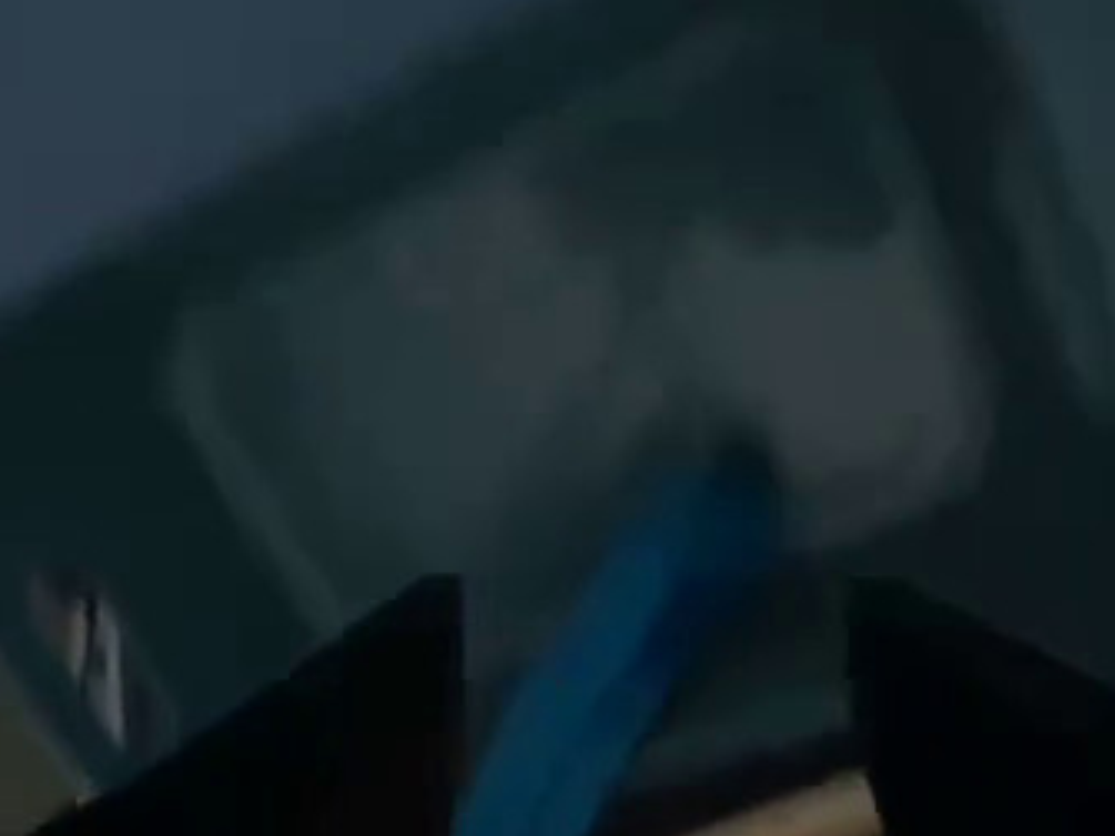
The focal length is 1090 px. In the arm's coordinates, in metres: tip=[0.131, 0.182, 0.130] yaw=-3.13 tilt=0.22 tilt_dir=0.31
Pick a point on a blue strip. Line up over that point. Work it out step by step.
Blue strip: at (607, 664)
Spot straight below the gripper: (747, 271)
Offset right in the picture ≈ -0.019 m
Offset up in the picture ≈ -0.069 m
Picture right, in the arm's axes = (cos(yaw), sin(yaw)) = (cos(-3.13), sin(-3.13)) = (-1.000, -0.012)
Picture up, in the arm's axes = (-sin(yaw), cos(yaw)) = (0.012, -1.000)
Move = offset right * picture right + offset up * picture up = -0.019 * (-1.000, -0.012) + (-0.069) * (0.012, -1.000) = (0.018, 0.069) m
Target = tip + move = (0.131, 0.182) + (0.018, 0.069) = (0.149, 0.251) m
Distance to move = sqrt(0.018^2 + 0.069^2) = 0.071 m
Lined up to begin with (within 0.02 m)? 0.071 >= 0.02, so no
